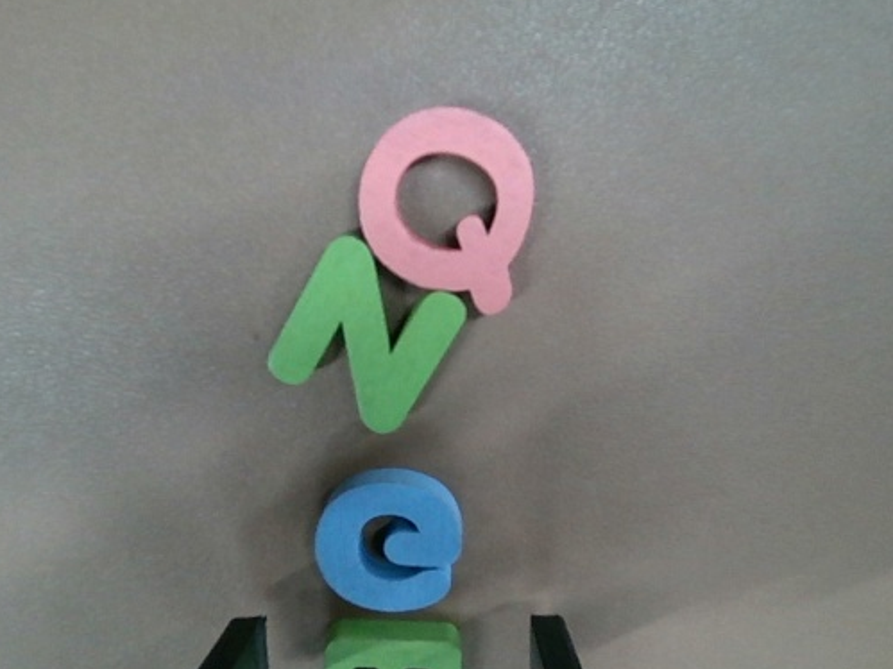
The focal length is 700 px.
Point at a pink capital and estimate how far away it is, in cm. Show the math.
Pixel: (476, 267)
Edges: (416, 283), (486, 118)
Span in pixels = sqrt((486 - 416)**2 + (283 - 118)**2) = 179 px
Real span ~ 3.3 cm
Depth = focal length * real span / span in pixels = 700 * 3.3 / 179 = 12.9 cm
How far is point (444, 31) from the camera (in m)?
0.127
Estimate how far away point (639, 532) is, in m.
0.159
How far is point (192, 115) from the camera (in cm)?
13.1
